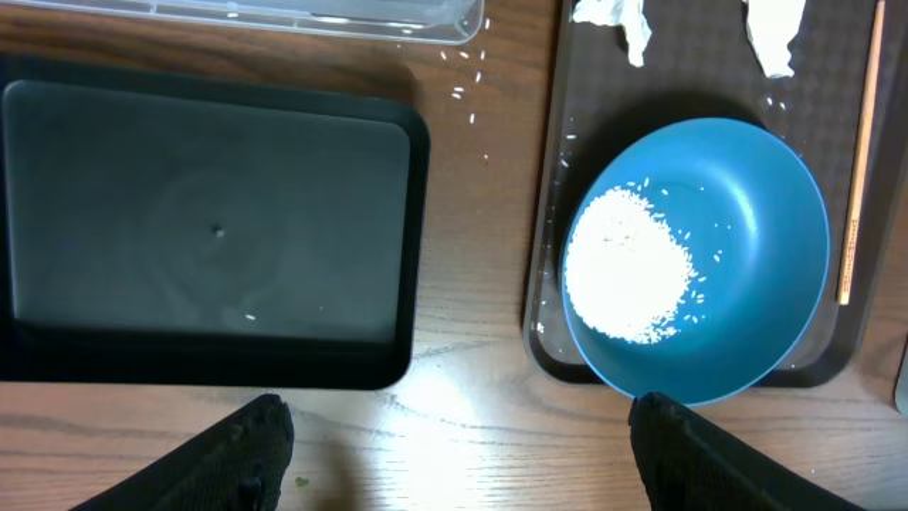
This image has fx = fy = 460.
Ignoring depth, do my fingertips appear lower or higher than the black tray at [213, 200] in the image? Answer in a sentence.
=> In the image, the fingertips appear lower than the black tray at [213, 200].
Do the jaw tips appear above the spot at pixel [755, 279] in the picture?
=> No.
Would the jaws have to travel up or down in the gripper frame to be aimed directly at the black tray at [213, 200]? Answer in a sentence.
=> For pointing at the black tray at [213, 200], the required vertical shift in the gripper frame is down.
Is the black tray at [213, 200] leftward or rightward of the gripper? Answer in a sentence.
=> The lateral correction needed for the black tray at [213, 200] is to the left.
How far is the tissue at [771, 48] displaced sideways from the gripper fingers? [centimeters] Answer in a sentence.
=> In the left-right direction, the tissue at [771, 48] is displaced from the claw by 23.1cm right.
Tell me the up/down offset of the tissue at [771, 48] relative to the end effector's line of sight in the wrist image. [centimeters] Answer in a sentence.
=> According to the wrist camera, the tissue at [771, 48] sits relative to the claw's center line at 6.2cm up.
